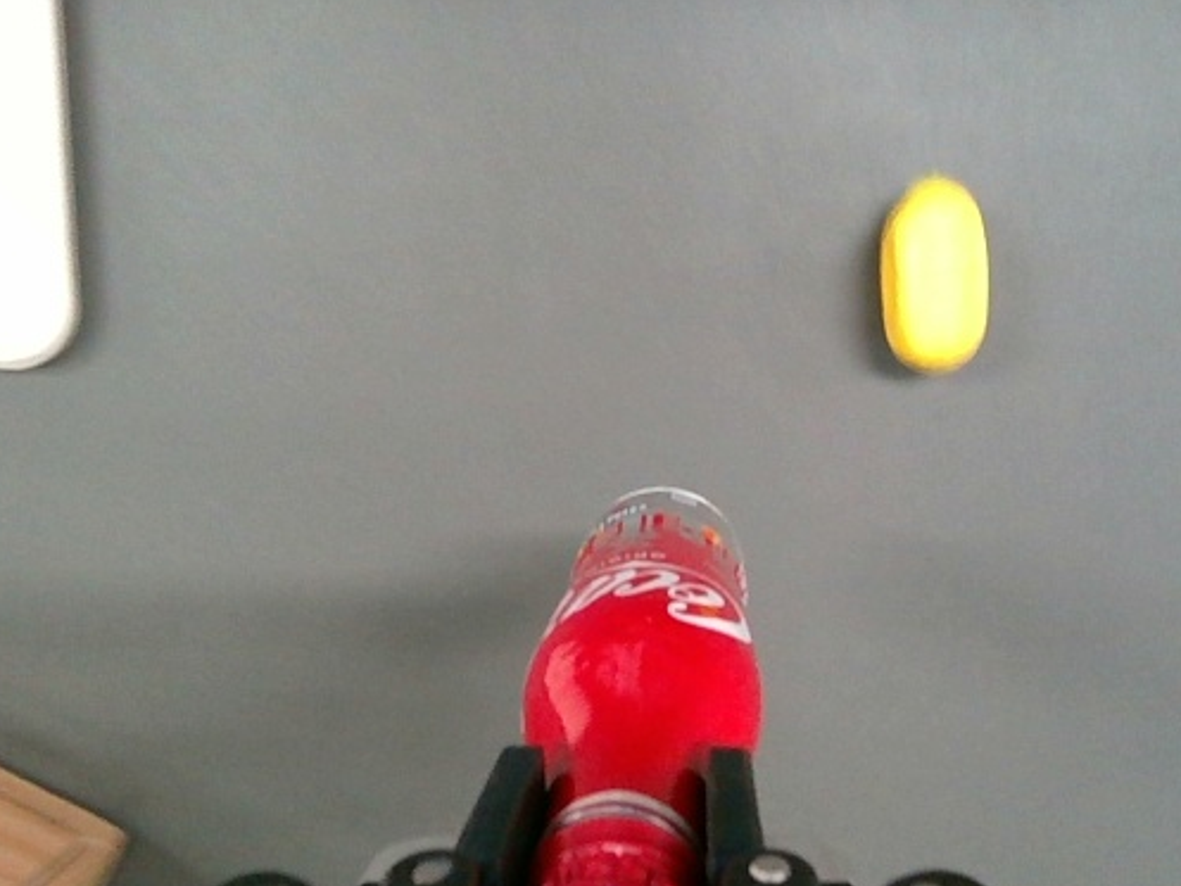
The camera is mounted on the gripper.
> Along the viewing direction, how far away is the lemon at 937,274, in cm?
The lemon at 937,274 has a depth from the camera of 41.9 cm.
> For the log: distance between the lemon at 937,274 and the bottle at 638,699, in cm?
Between the lemon at 937,274 and the bottle at 638,699, the distance is 32.3 cm.
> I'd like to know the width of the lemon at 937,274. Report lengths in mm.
The lemon at 937,274 is roughly 51 mm across.
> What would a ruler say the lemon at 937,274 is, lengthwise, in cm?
The overall length of the lemon at 937,274 works out to 9.4 cm.
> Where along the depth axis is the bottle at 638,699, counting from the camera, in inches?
The distance from the camera to the bottle at 638,699 is 6.1 in.
